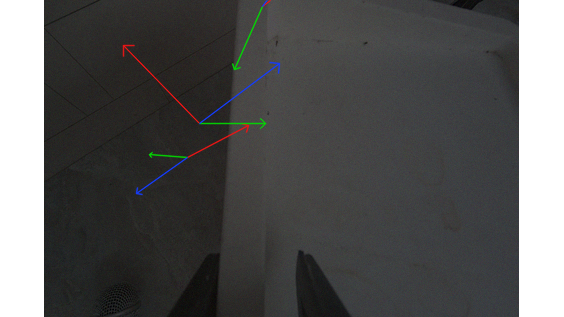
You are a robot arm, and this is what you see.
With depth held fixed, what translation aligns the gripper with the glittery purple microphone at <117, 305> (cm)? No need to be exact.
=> Left: 16cm, then down: 19cm
